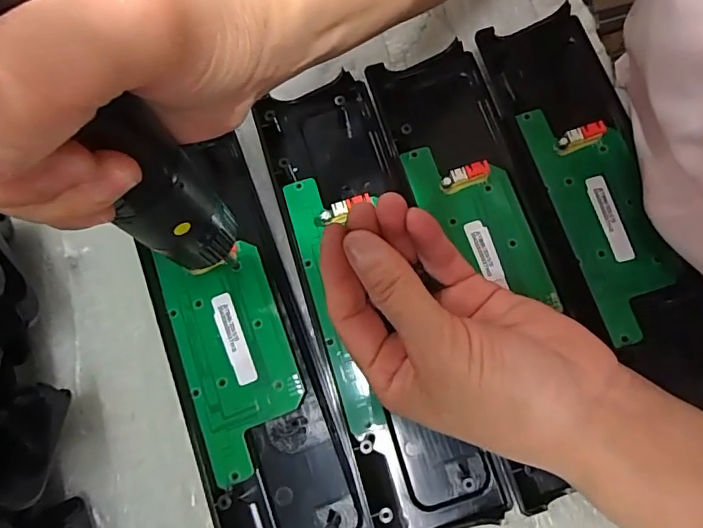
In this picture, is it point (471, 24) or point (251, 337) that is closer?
point (251, 337)

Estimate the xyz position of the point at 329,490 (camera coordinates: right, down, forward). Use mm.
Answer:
(-11, 113, 249)

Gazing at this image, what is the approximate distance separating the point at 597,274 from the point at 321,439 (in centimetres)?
16.8

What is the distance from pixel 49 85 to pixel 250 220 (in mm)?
185

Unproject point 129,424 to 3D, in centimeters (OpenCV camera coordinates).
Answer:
(-11.6, 8.4, 26.7)

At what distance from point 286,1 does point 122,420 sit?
0.727 feet

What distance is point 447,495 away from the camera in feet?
0.790

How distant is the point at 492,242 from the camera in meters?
0.265

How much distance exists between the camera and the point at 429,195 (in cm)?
27.5

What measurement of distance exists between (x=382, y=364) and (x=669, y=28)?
6.54 inches

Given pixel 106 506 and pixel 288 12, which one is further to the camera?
pixel 106 506

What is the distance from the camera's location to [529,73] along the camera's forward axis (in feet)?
0.956

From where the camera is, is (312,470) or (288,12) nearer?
(288,12)

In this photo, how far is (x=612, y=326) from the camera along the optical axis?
249 millimetres

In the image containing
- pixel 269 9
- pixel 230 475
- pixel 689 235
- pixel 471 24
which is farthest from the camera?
pixel 471 24

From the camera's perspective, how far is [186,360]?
263 mm

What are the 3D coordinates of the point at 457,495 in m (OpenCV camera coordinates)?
(0.052, 0.113, 0.240)

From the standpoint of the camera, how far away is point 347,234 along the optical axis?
0.633ft

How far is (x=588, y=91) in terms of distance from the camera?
0.923 ft

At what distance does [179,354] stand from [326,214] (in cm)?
10.6

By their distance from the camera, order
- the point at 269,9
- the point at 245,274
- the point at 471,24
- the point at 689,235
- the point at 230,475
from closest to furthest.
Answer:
the point at 269,9 < the point at 689,235 < the point at 230,475 < the point at 245,274 < the point at 471,24

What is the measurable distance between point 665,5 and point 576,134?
0.098m

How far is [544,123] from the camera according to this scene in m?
0.280
